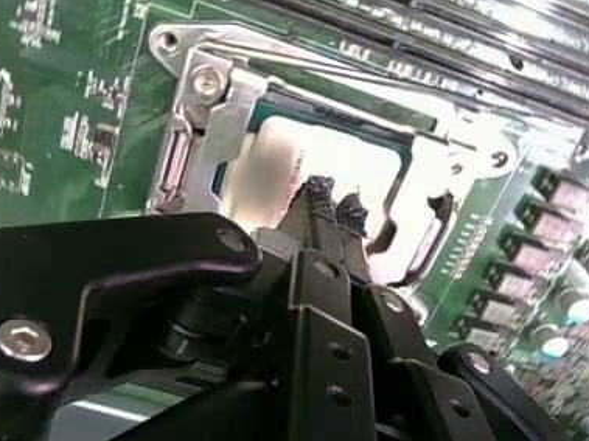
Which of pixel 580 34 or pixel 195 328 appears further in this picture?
pixel 580 34

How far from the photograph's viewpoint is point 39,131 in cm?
16.7

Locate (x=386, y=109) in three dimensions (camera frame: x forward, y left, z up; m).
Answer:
(0.165, -0.024, 0.029)

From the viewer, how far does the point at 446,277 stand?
191 mm

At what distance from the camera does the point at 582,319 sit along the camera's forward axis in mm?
189

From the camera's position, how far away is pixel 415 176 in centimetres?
16.9

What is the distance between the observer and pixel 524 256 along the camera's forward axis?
0.181m

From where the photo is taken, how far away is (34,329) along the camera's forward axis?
71 mm

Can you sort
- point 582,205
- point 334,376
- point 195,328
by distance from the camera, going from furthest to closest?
point 582,205, point 195,328, point 334,376

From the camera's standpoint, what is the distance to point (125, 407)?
203 millimetres

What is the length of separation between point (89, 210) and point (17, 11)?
0.181 ft

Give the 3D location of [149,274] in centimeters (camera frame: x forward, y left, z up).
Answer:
(9.4, 2.2, -0.8)

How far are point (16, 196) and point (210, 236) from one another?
0.092 metres

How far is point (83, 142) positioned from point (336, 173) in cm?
6.9

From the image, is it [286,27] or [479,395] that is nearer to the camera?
[479,395]

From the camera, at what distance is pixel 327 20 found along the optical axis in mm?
155

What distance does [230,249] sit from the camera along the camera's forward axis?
0.110 metres

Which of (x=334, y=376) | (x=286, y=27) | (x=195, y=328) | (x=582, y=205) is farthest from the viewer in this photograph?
(x=582, y=205)

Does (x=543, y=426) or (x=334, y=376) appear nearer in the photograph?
(x=334, y=376)

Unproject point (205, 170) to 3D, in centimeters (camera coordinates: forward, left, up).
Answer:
(16.7, 2.4, 1.3)

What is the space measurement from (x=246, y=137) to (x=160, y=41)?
3.2 cm

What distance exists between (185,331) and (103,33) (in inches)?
3.48

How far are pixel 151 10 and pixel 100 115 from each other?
0.031 metres
